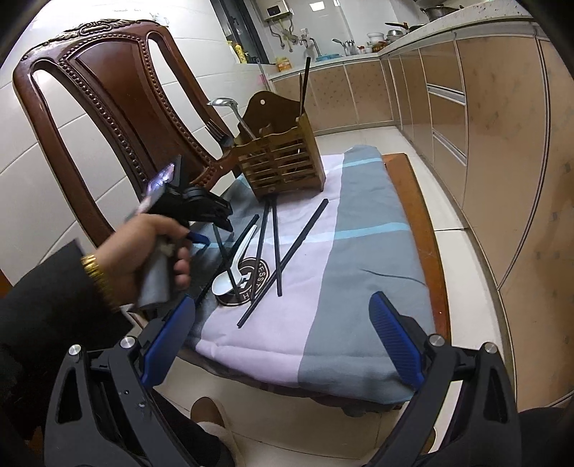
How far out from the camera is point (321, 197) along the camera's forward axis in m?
0.373

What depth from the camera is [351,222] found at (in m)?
0.291

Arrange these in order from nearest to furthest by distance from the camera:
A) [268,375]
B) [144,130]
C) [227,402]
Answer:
[268,375] → [144,130] → [227,402]

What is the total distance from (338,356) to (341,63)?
7.686ft

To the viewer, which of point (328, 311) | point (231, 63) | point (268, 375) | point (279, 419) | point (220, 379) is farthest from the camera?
point (231, 63)

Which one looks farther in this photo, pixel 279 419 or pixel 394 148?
pixel 394 148

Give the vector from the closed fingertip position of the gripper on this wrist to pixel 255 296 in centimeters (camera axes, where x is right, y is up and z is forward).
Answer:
(-3.4, -3.6, 12.2)

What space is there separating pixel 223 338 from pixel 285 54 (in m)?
2.967

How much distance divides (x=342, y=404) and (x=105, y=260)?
0.856 ft

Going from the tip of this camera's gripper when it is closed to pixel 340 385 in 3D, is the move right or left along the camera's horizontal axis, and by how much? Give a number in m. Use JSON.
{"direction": "right", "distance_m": 0.044}

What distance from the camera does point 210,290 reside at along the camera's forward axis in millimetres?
291

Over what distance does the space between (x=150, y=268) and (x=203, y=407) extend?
0.529m

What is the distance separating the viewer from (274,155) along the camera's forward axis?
0.373 m

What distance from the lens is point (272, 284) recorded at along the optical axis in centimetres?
25.7

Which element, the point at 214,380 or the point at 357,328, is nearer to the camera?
the point at 357,328

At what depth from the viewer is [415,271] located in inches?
7.36

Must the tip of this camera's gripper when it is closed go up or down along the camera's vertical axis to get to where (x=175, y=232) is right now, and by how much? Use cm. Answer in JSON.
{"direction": "up", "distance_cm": 3.8}

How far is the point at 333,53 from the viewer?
6.059ft

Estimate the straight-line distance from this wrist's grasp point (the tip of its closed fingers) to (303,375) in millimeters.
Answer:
87

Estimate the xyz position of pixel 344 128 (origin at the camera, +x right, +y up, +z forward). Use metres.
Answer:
(0.644, 1.118, 2.088)

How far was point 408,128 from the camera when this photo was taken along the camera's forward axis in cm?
134.4

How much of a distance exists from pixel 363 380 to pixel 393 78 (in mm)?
1957

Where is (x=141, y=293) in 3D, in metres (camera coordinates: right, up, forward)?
(-0.139, -0.058, 0.177)

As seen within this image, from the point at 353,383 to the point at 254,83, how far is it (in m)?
2.052

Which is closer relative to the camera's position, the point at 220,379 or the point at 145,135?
the point at 145,135

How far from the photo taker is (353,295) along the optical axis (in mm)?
200

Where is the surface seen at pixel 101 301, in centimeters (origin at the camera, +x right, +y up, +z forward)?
(-16.9, -6.3, 14.6)
